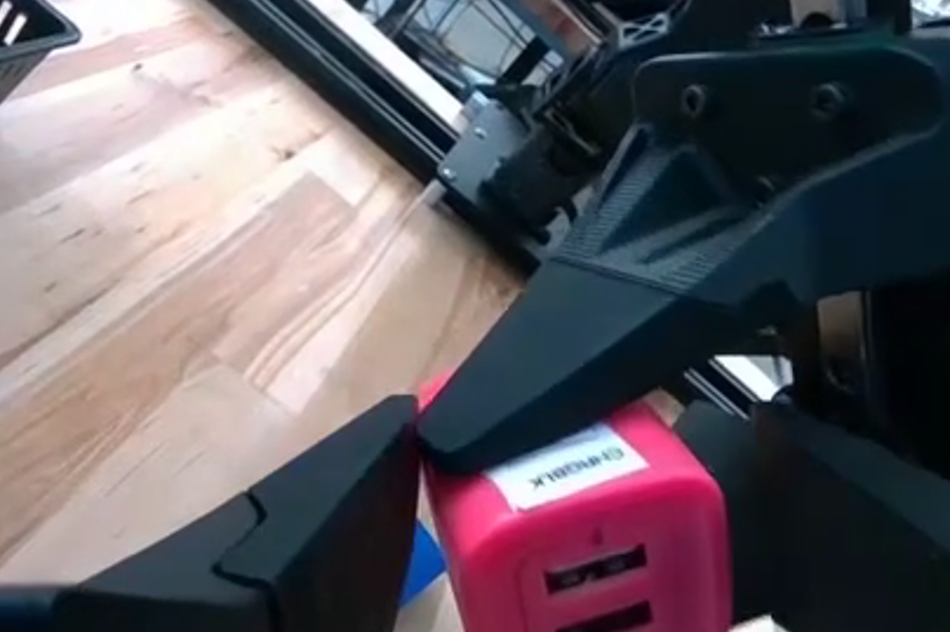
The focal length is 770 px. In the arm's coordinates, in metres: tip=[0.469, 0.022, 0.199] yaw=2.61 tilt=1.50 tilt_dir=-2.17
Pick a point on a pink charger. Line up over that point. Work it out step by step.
Pink charger: at (577, 560)
Spot straight below the gripper: (582, 439)
Offset right in the picture ≈ -0.004 m
Offset up in the picture ≈ -0.025 m
Picture right, in the arm's axes = (cos(yaw), sin(yaw)) = (cos(2.61), sin(2.61)) = (-0.862, 0.507)
Picture up, in the arm's axes = (-sin(yaw), cos(yaw)) = (-0.507, -0.862)
Move = offset right × picture right + offset up × picture up = -0.004 × (-0.862, 0.507) + (-0.025) × (-0.507, -0.862) = (0.016, 0.020) m
New position = tip + move = (0.469, 0.022) + (0.016, 0.020) = (0.485, 0.042) m
Distance to move = √(0.016² + 0.020²) = 0.026 m
Lined up before the move (within 0.02 m)? 0.026 ≥ 0.02, so no
